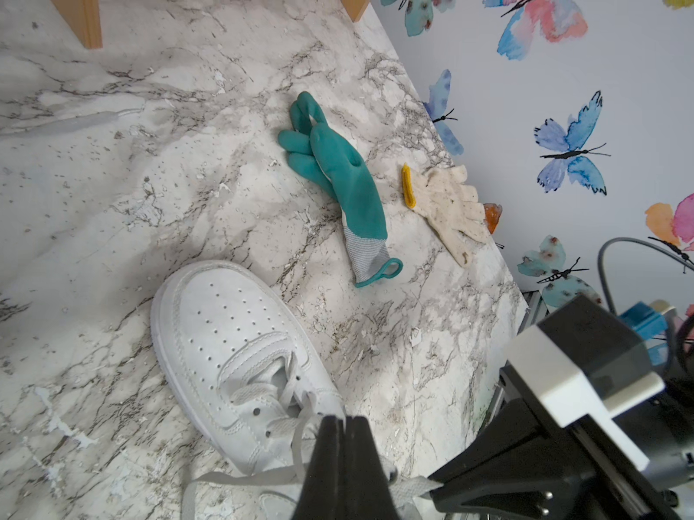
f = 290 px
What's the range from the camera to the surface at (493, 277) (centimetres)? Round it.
52 cm
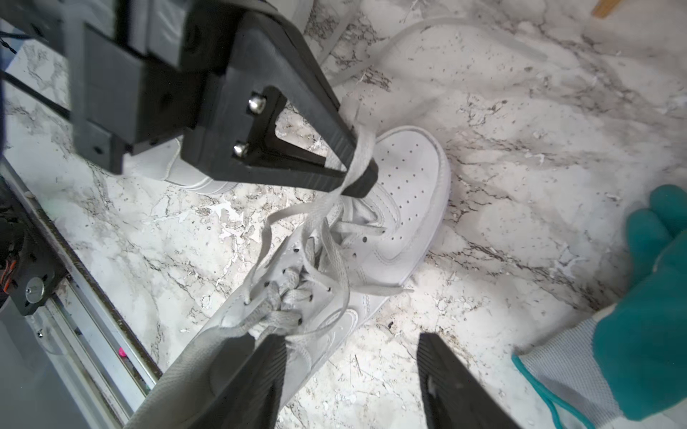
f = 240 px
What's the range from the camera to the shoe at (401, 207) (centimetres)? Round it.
17 cm
